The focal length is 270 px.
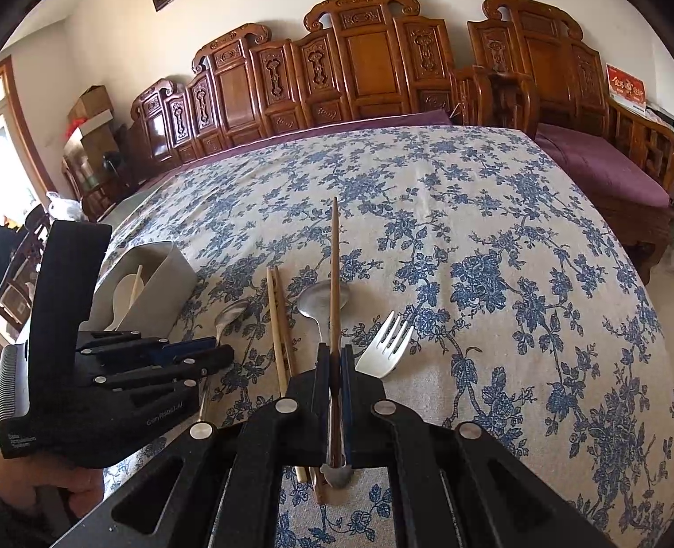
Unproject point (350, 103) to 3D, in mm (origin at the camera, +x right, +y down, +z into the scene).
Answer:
(61, -767, 1052)

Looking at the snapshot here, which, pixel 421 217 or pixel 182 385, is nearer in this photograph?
pixel 182 385

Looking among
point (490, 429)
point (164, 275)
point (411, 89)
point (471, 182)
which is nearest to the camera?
point (490, 429)

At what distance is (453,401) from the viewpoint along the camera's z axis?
0.141 meters

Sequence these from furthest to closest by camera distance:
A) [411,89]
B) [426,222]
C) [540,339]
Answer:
1. [411,89]
2. [426,222]
3. [540,339]

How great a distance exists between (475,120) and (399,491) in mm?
809

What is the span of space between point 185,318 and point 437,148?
17.49 inches

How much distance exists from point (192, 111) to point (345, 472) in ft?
5.855

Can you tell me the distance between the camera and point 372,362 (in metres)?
0.170

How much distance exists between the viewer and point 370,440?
0.068 metres

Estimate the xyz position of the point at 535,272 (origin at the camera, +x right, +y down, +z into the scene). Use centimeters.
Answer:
(17.2, -0.4, 19.1)

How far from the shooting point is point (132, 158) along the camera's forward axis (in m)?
1.513

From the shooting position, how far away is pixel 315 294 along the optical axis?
0.228m

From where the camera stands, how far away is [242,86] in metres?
1.111

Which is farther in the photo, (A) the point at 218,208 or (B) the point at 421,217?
(A) the point at 218,208

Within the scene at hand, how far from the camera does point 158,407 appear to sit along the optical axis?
0.095m

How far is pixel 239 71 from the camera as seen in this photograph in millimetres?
1063

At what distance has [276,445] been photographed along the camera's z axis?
6.1cm

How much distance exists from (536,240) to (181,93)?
1839 mm

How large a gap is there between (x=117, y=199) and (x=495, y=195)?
211.2cm

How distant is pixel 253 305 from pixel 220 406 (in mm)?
96

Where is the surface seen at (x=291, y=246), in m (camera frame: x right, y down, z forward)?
(-0.048, -0.030, 0.287)

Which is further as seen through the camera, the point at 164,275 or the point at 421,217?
the point at 421,217
